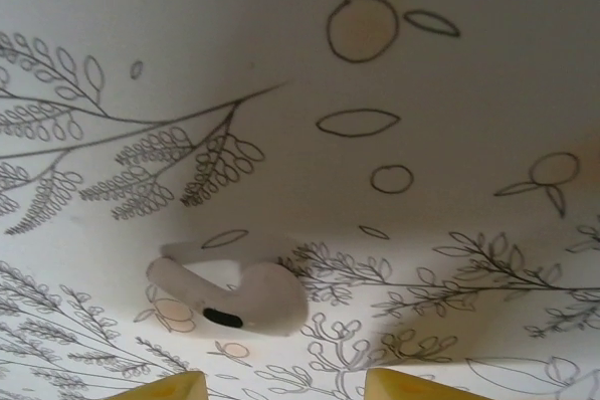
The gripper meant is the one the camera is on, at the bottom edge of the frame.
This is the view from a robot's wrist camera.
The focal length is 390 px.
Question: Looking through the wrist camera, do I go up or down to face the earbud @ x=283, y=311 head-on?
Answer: up

